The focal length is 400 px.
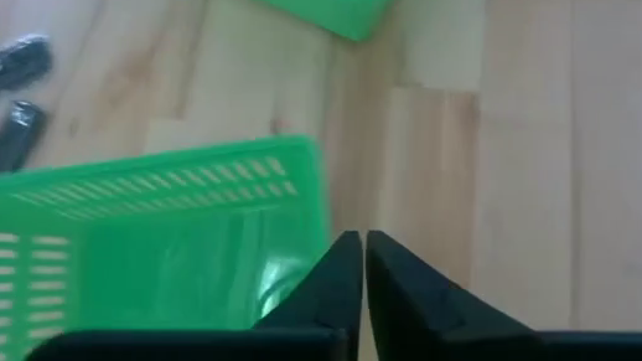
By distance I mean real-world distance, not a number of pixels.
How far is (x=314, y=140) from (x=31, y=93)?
17.6cm

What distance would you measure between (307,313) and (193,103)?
0.186 meters

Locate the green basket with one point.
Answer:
(305,200)

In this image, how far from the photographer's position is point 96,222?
20.6 centimetres

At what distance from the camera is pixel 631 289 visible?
0.167m

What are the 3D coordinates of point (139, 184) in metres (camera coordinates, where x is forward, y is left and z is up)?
(0.170, 0.076, -0.002)

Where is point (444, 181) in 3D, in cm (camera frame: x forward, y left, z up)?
(19.1, -5.9, -0.1)

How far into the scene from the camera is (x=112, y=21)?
0.805ft

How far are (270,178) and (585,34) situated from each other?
17.3cm

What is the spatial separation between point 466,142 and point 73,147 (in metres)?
0.213

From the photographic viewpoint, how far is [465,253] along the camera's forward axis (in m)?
0.182

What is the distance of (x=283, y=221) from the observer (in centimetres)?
19.8

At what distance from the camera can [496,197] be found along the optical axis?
185 millimetres

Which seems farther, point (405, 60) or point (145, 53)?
point (145, 53)

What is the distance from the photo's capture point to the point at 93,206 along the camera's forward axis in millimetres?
188

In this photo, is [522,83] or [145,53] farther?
[145,53]

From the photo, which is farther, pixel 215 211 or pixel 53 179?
pixel 215 211

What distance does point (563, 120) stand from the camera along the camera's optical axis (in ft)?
0.618
